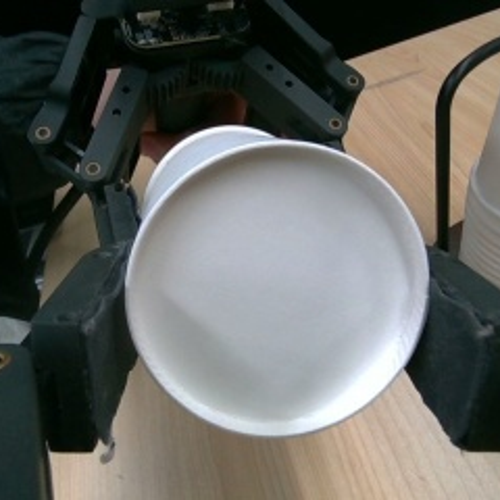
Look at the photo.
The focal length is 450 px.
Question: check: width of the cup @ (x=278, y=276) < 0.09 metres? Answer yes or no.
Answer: yes

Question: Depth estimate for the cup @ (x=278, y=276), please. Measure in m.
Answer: about 0.083 metres

